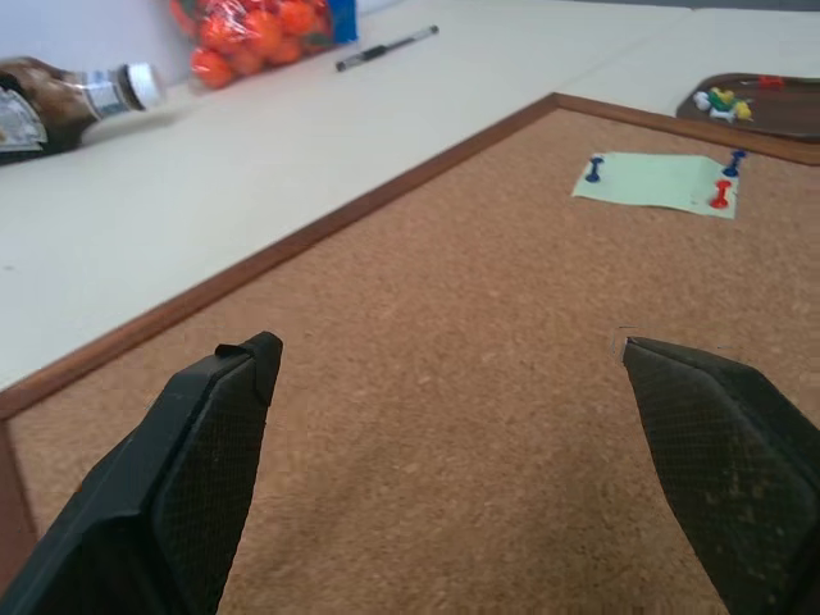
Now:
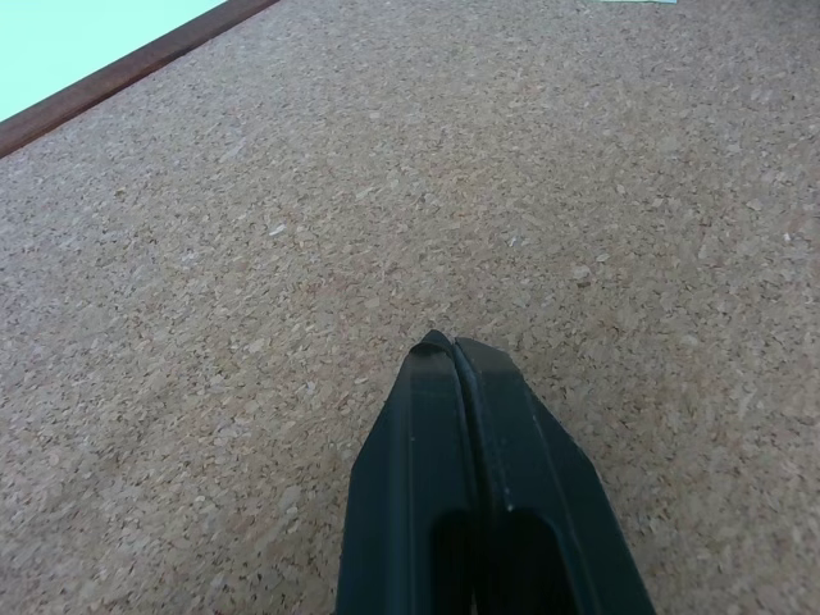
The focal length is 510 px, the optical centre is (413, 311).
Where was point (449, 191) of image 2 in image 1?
[552, 363]
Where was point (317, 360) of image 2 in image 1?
[456, 484]
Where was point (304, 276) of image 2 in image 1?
[444, 418]
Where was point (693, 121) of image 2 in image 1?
[744, 323]
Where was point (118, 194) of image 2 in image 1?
[306, 335]
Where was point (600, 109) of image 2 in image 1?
[669, 306]
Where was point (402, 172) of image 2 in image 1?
[517, 343]
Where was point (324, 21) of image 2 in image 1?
[452, 209]
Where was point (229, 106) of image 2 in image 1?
[383, 274]
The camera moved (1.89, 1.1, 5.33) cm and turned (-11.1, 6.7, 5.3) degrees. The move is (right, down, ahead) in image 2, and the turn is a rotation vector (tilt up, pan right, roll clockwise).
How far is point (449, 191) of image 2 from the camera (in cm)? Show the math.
Same point in image 1: (552, 363)
Lens distortion: small
Corrected for the turn = (552, 363) rotated by (11.1, -6.7, -5.3) degrees = (489, 254)
Shift in y = 254 - 191 = 63 px
Pixels from centre = 254 - 311 = -57 px
Depth = (focal length * move down - pixels from centre * move ahead) / shift = (510 * 1.1 - (-57) * 5.33) / 63 = (561 - (-303.81)) / 63 = 864.81 / 63 = 13.7 cm
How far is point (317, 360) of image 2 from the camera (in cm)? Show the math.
Same point in image 1: (456, 484)
Lens distortion: small
Corrected for the turn = (456, 484) rotated by (11.1, -6.7, -5.3) degrees = (406, 377)
Shift in x = 406 - 317 = 89 px
Pixels from centre = 406 - 413 = -7 px
Depth = (focal length * move right - pixels from centre * move ahead) / shift = (510 * 1.89 - (-7) * 5.33) / 89 = (963.9 - (-37.31)) / 89 = 1001.21 / 89 = 11.2 cm
